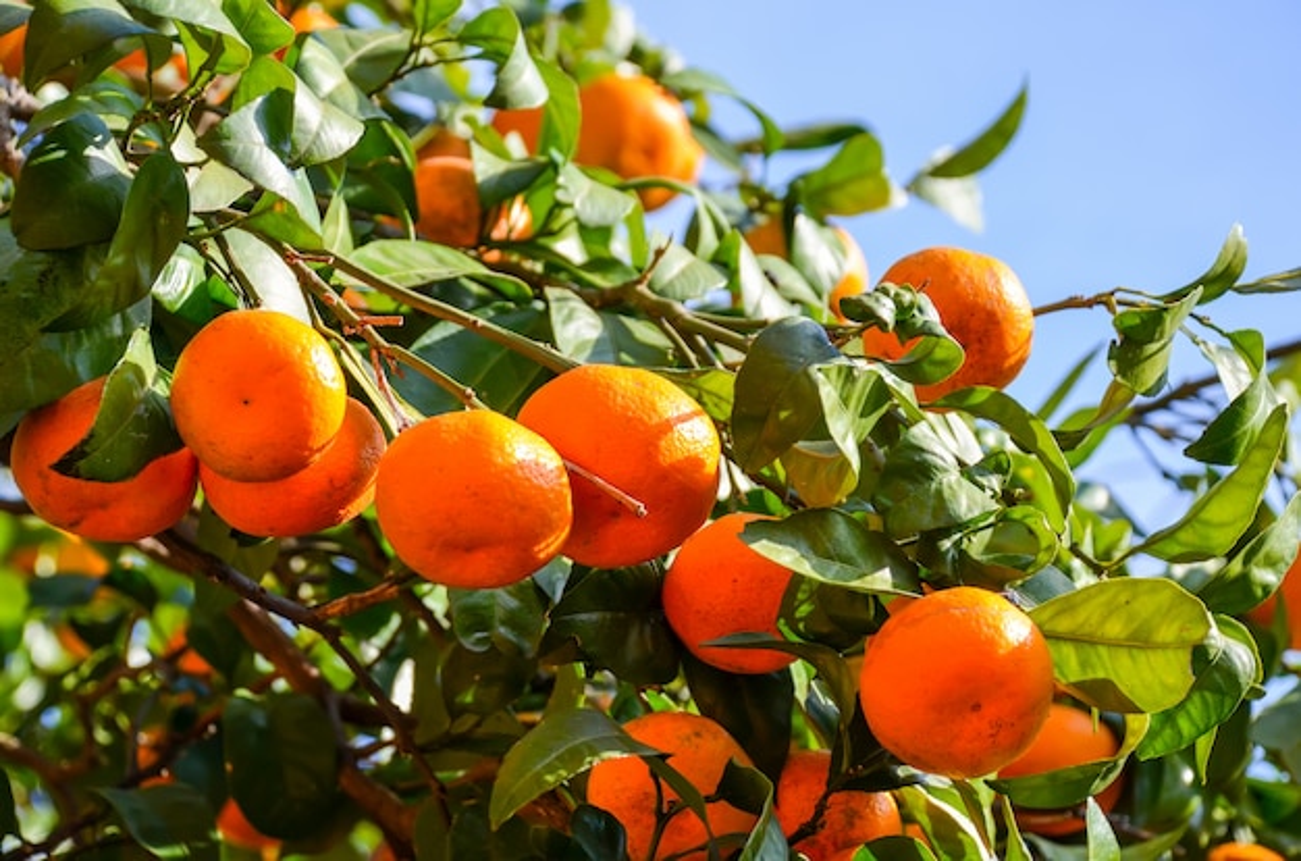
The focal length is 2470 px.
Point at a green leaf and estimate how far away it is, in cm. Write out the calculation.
Pixel: (1125, 643)
Edges: (1044, 635), (1202, 643)
Size in the image = sqrt((1202 - 1044)^2 + (643 - 635)^2) = 158 px
True size ≈ 5.0 cm
Distance from the camera = focal length * true size / size in the image = 2470 * 5.0 / 158 = 78.2 cm
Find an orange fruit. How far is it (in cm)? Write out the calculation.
Pixel: (628, 460)
Edges: (585, 364), (668, 550)
Size in the image = sqrt((668 - 585)^2 + (550 - 364)^2) = 204 px
True size ≈ 6.4 cm
Distance from the camera = focal length * true size / size in the image = 2470 * 6.4 / 204 = 77.5 cm
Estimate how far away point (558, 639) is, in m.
0.879
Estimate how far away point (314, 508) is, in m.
0.792
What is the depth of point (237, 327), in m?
0.757
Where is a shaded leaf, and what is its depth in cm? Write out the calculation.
Pixel: (558, 758)
Edges: (489, 803), (618, 724)
Size in the image = sqrt((618 - 489)^2 + (803 - 724)^2) = 151 px
True size ≈ 4.8 cm
Distance from the camera = focal length * true size / size in the image = 2470 * 4.8 / 151 = 78.5 cm
